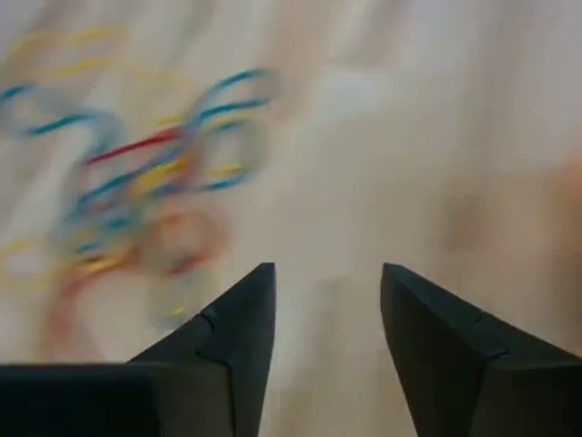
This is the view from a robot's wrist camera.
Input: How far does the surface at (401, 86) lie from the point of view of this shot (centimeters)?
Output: Relative to the camera, the surface at (401, 86) sits at a depth of 23.7 centimeters.
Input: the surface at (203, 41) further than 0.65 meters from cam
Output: No
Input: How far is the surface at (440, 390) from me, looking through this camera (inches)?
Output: The z-distance from the camera to the surface at (440, 390) is 2.9 inches.
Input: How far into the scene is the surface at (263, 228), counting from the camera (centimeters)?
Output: From the lens, the surface at (263, 228) is about 21.3 centimeters away.
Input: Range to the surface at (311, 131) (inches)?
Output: From the lens, the surface at (311, 131) is about 9.1 inches away.
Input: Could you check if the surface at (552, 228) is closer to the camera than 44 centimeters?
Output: Yes
